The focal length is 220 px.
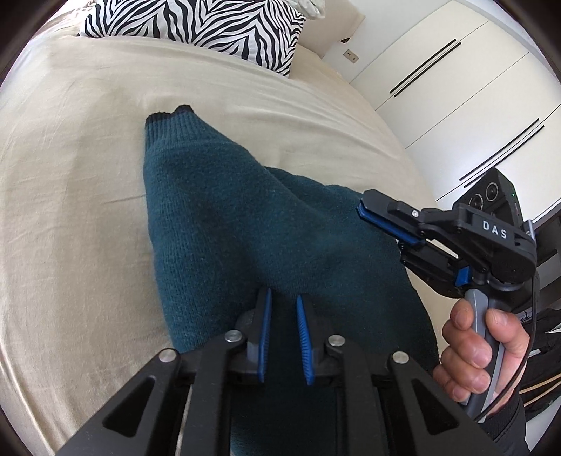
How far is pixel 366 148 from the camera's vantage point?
1.366 ft

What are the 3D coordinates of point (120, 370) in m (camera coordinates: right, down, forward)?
(-0.082, 0.066, 0.072)

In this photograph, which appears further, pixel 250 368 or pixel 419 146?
pixel 419 146

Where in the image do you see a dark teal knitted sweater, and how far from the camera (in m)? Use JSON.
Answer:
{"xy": [238, 224], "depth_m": 0.121}

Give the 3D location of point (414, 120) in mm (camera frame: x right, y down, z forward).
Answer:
(1112, -1004, 1312)

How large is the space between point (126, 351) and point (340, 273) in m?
0.14

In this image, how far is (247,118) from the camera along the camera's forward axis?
0.738 feet

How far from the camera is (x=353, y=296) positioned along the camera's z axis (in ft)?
0.46

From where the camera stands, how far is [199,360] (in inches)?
2.54

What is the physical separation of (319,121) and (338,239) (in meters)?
0.29

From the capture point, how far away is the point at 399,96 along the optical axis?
53.45 inches

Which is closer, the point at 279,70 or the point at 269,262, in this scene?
the point at 269,262

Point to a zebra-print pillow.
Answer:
(210,27)

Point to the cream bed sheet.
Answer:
[70, 182]

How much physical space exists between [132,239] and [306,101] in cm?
41.8

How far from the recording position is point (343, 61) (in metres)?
1.47

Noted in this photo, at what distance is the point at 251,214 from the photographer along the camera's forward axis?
0.417 ft

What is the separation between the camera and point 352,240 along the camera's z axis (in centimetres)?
16.6

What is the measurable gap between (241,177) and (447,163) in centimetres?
173.6

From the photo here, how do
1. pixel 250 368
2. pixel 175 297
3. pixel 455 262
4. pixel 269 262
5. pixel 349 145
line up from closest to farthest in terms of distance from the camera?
pixel 250 368 → pixel 175 297 → pixel 269 262 → pixel 455 262 → pixel 349 145
